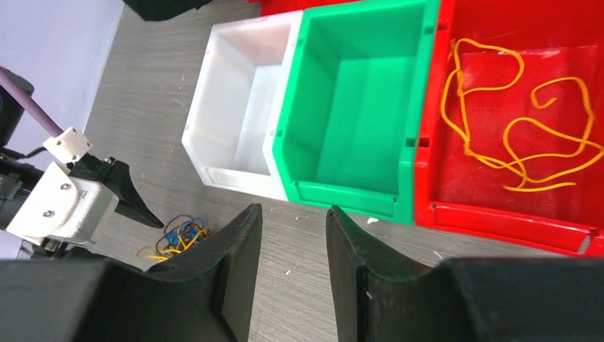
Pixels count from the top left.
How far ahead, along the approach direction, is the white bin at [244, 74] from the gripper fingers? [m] 0.269 metres.
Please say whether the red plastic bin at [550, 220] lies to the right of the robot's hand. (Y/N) Y.
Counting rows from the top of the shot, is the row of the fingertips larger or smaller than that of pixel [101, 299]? Smaller.
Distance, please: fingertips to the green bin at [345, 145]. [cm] 19.1 centimetres.
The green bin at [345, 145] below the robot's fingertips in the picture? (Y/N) N.
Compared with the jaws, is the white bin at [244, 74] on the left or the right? Left.
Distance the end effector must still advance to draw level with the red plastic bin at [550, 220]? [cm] 2.3 centimetres.
